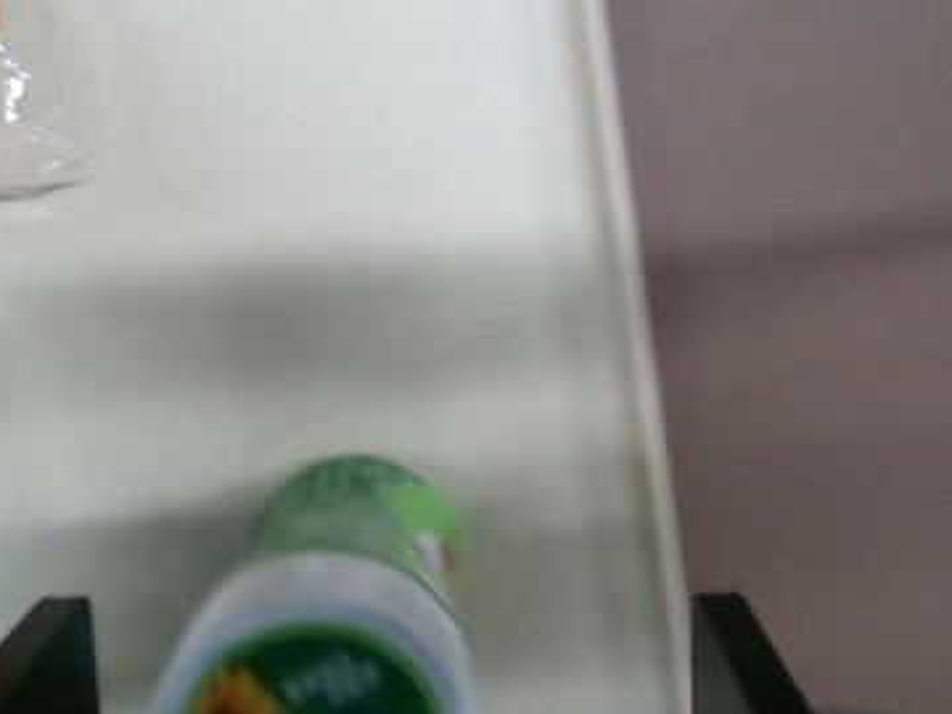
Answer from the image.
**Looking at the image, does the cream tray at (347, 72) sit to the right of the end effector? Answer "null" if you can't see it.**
No

